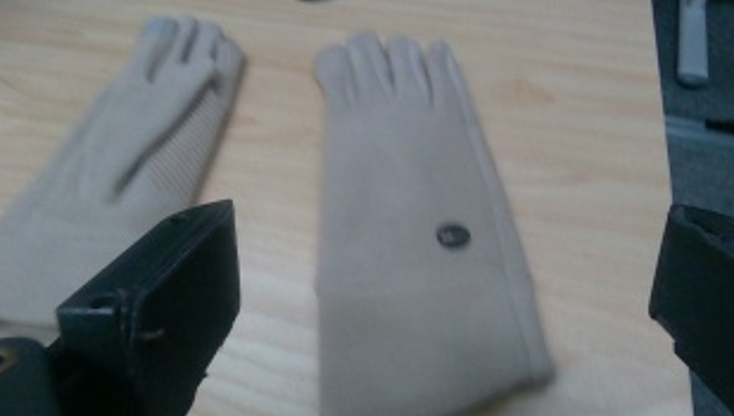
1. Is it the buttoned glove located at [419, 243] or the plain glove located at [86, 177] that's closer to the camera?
The buttoned glove
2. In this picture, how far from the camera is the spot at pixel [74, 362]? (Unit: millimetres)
65 mm
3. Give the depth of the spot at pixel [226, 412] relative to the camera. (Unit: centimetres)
19.1 cm
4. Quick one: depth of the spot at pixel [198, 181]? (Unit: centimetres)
27.0 cm
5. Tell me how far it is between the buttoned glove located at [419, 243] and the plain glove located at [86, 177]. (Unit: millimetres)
168 mm
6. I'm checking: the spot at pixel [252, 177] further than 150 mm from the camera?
Yes
